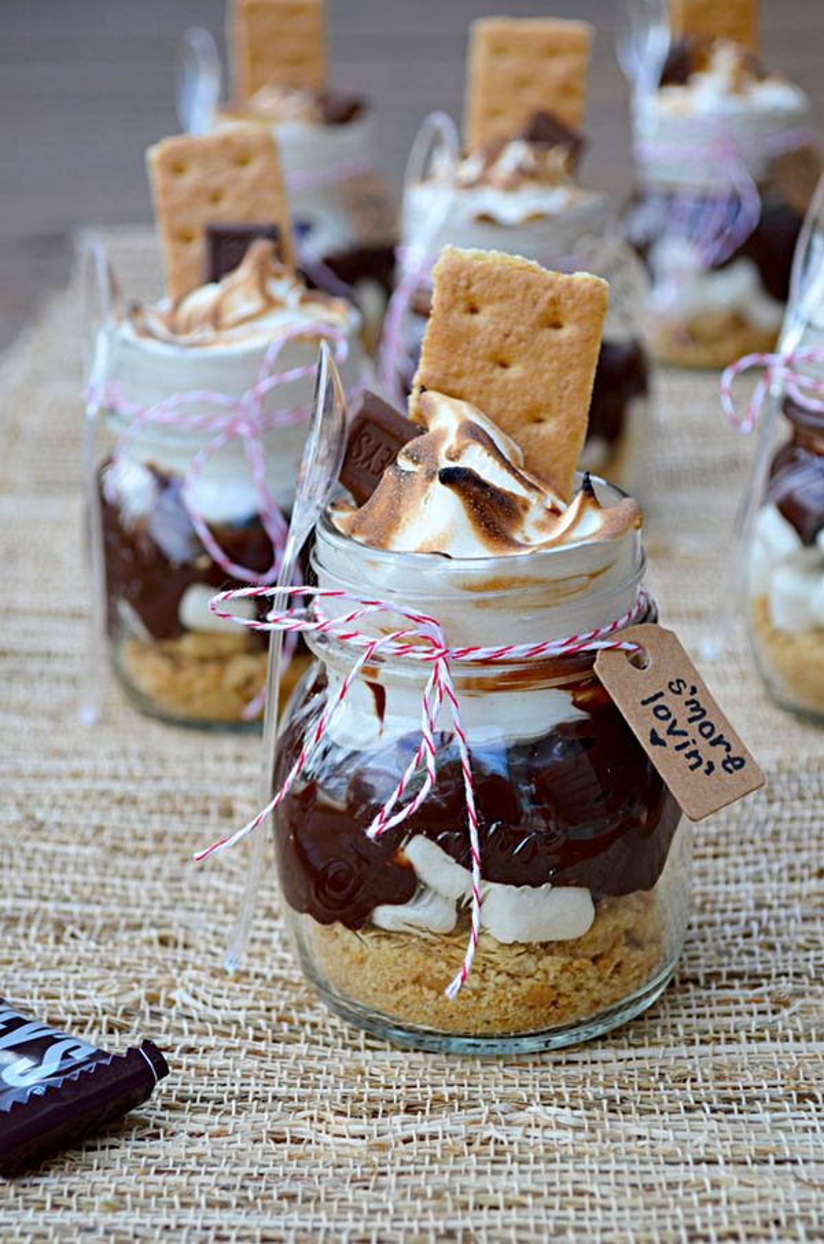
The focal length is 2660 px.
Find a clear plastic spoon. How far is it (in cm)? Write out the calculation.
Position in the image: (301, 529)
Edges: (235, 968), (328, 348)
Apparent span = sqrt((328 - 235)**2 + (968 - 348)**2) = 627 px
True span ~ 12.3 cm
Distance = focal length * true span / apparent span = 2660 * 12.3 / 627 = 52.2 cm
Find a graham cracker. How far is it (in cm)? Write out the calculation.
Position in the image: (515, 350)
Edges: (455, 249), (570, 493)
Apparent span = sqrt((570 - 455)**2 + (493 - 249)**2) = 270 px
True span ~ 5.4 cm
Distance = focal length * true span / apparent span = 2660 * 5.4 / 270 = 53.2 cm
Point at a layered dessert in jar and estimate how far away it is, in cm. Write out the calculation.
Position in the image: (515, 716)
Edges: (477, 1045), (499, 254)
Apparent span = sqrt((499 - 477)**2 + (1045 - 254)**2) = 791 px
True span ~ 15.4 cm
Distance = focal length * true span / apparent span = 2660 * 15.4 / 791 = 51.8 cm
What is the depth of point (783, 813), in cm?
62.5
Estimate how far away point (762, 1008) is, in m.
0.546
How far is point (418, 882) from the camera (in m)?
0.510
